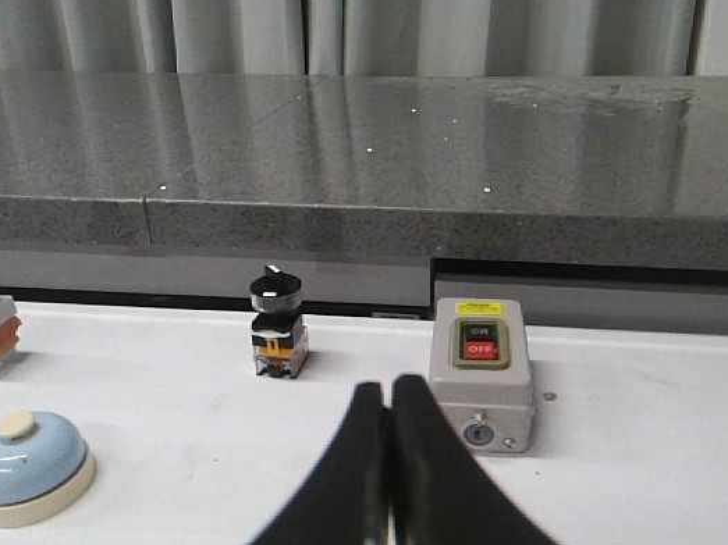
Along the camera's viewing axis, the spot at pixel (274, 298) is 44.9 centimetres out.
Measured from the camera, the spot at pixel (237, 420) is 43.8 centimetres away.
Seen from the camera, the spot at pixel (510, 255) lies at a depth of 50.2 centimetres.
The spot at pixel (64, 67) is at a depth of 121.7 centimetres.
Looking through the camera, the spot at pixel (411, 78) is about 103.3 centimetres away.
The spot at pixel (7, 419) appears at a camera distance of 37.7 centimetres.
